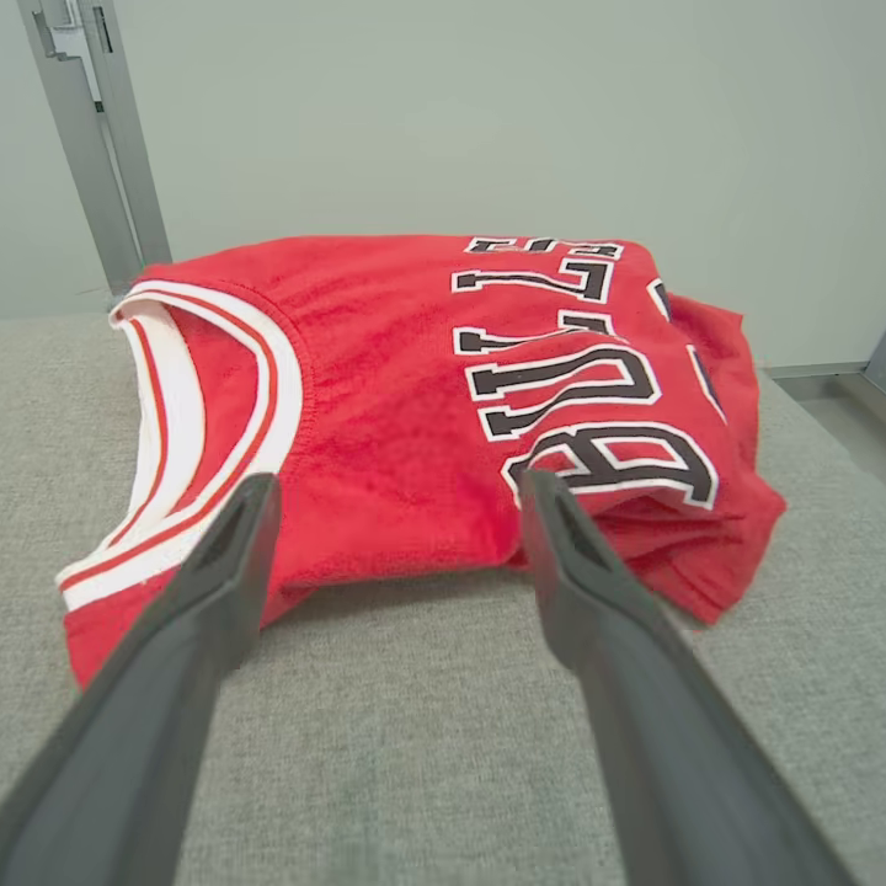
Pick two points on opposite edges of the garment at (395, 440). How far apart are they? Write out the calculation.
Physical size ≈ 22.4 cm
Edges: (138, 466), (756, 405)
Size in pixels = sqrt((756 - 138)^2 + (466 - 405)^2) = 621 px
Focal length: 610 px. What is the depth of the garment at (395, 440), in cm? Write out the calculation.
Distance = focal length * physical size / size in pixels = 610 * 22.4 / 621 = 22.0 cm
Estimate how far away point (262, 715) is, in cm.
16.9
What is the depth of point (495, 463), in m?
0.19
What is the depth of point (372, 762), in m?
0.16
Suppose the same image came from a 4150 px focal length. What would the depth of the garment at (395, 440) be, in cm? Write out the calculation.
Distance = focal length * physical size / size in pixels = 4150 * 22.4 / 621 = 149.7 cm
